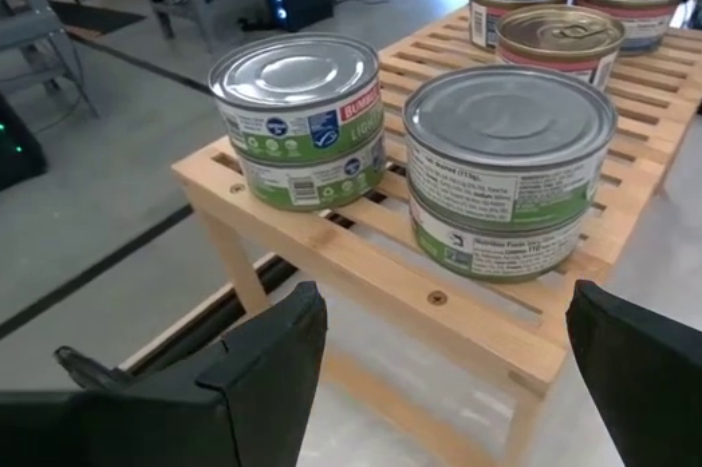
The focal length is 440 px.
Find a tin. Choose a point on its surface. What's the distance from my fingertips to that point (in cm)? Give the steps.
Where the fingertips would meet: at (446, 306), depth ≈ 11.0 cm
Tin: at (560, 38), depth ≈ 29.6 cm
Ahead = object depth - fingertip depth = 29.6 - 11.0 = 18.6 cm
Right of the fingertips ≈ 9.6 cm
Down from the fingertips ≈ -15.1 cm
Total distance = sqrt(ahead^2 + right^2 + down^2) = sqrt(18.6^2 + 9.6^2 + (-15.1)^2) = 25.8 cm
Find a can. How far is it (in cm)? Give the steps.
Position in the image: (292, 84)
Edges: (218, 107), (378, 90)
Apparent size = sqrt((378 - 218)^2 + (107 - 90)^2) = 161 px
True size ≈ 7.6 cm
Distance = focal length * true size / apparent size = 440 * 7.6 / 161 = 20.8 cm
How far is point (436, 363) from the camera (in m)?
0.35
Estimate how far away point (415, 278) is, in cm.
19.9
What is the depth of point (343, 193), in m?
0.23
